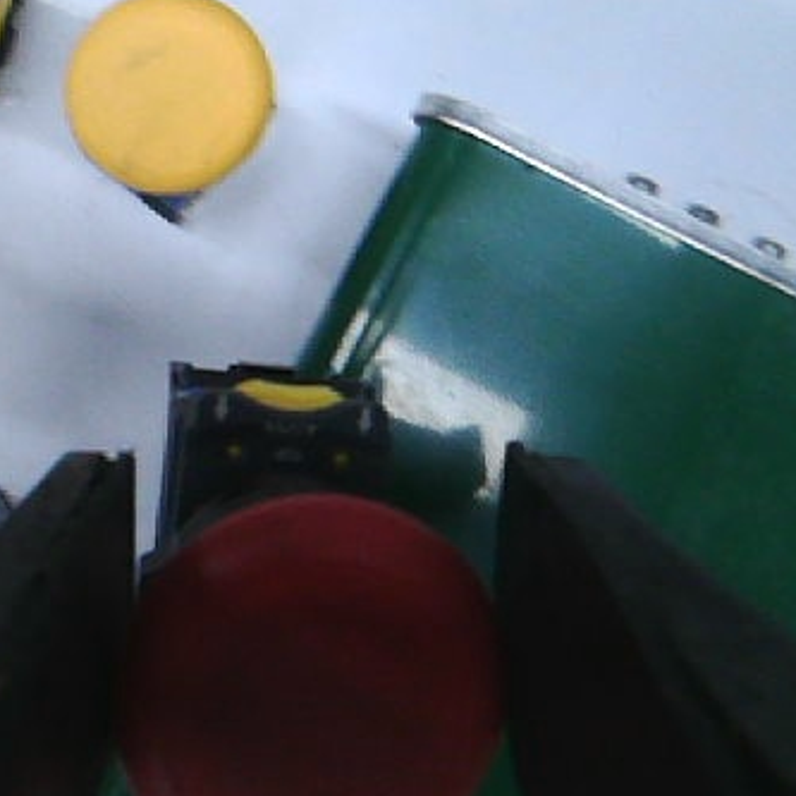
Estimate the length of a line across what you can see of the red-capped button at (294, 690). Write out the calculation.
True size ≈ 3.7 cm
Edge pixels: (123, 690), (498, 690)
Apparent size = 498 - 123 = 375 px
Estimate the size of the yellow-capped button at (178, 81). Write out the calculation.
True size ≈ 3.8 cm
Edge pixels: (96, 163), (240, 20)
Apparent size = √((240 - 96)² + (163 - 20)²) = 203 px
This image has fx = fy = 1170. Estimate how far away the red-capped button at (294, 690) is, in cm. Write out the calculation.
Distance from the camera = focal length · true size / apparent size = 1170 · 3.7 / 375 = 11.5 cm
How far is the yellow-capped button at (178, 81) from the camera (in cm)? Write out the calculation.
Distance from the camera = focal length · true size / apparent size = 1170 · 3.8 / 203 = 21.9 cm
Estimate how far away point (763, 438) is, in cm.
22.2
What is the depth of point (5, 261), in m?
0.285
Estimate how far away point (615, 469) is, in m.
0.221
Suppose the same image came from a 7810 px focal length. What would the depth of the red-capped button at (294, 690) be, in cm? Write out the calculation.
Distance from the camera = focal length · true size / apparent size = 7810 · 3.7 / 375 = 77.1 cm
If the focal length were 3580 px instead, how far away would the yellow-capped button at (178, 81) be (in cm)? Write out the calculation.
Distance from the camera = focal length · true size / apparent size = 3580 · 3.8 / 203 = 67.0 cm
